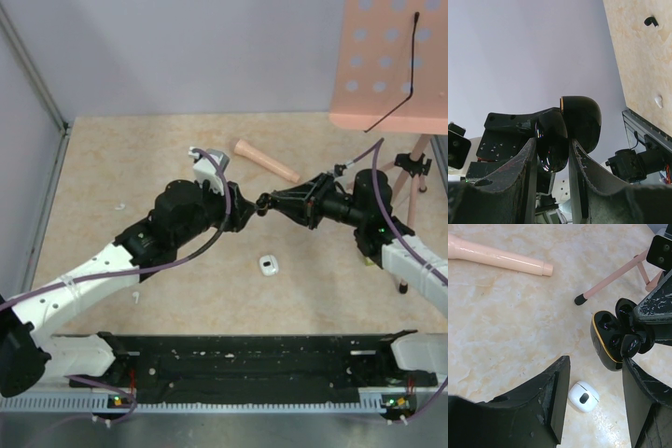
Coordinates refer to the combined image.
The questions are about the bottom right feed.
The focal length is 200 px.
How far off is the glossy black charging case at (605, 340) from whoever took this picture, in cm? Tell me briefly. Close to 16 cm.
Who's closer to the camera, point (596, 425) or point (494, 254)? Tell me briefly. Going with point (596, 425).
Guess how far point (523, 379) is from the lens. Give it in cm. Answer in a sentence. Point (523, 379) sits about 37 cm away.
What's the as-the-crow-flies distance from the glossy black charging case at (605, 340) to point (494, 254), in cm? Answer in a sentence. It comes to 35 cm.
